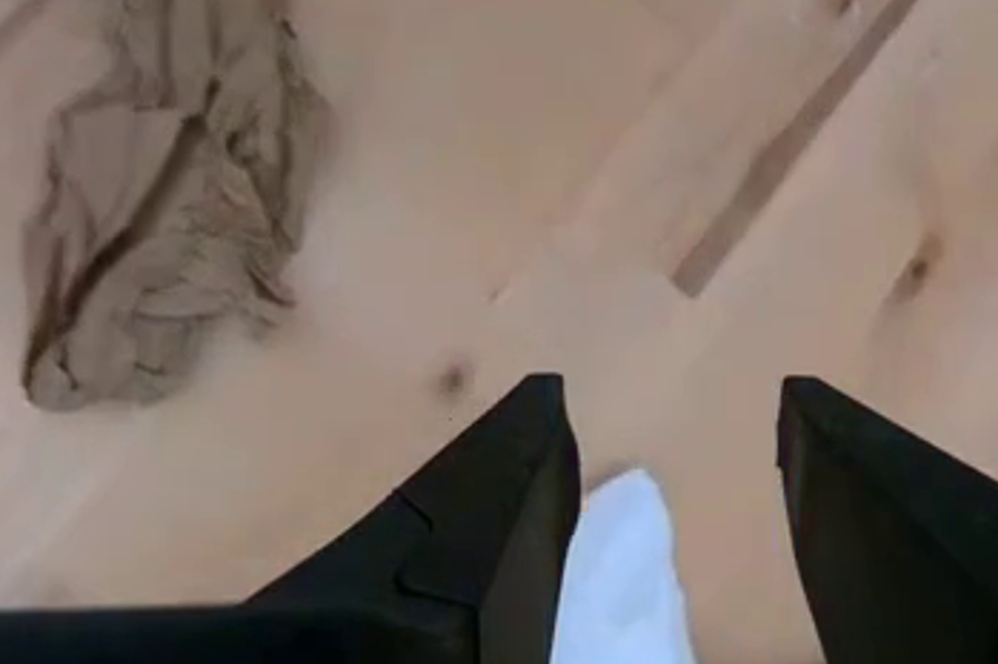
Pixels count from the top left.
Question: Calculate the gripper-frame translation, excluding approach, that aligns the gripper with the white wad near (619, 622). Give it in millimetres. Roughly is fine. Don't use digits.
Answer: Five millimetres to the left and one hundred twelve millimetres down.

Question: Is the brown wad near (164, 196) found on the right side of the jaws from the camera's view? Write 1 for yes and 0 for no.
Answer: 0

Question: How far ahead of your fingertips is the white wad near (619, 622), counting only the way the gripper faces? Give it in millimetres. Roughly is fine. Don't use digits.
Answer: Ninety-four millimetres.

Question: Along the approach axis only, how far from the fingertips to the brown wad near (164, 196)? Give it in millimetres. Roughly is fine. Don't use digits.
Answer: One hundred eleven millimetres.

